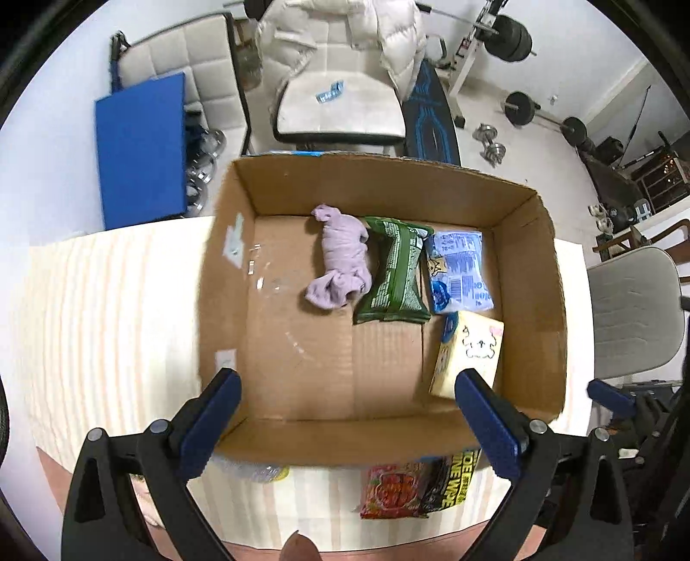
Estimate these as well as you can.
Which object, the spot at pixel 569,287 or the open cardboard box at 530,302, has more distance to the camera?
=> The spot at pixel 569,287
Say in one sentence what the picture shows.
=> The picture shows two dark gripper arms at an open cardboard box with a few small items inside, in a room with chairs and weights.
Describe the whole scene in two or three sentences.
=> An open cardboard box sits on a striped cloth, holding a knotted lilac cloth, a green packet, a blue packet and a pale yellow box. Two dark robot or gripper arms reach in from the bottom of the view, and a couple of colorful packets lie in front of the box. Behind it are chairs, a white puffy jacket and some barbells and dumbbells on the floor.
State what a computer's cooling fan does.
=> It moves air to carry heat away from parts such as the processor.
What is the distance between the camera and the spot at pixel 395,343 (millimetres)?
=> 302 mm
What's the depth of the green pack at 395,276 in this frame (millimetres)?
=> 280 mm
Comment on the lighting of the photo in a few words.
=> Bright and fairly even.
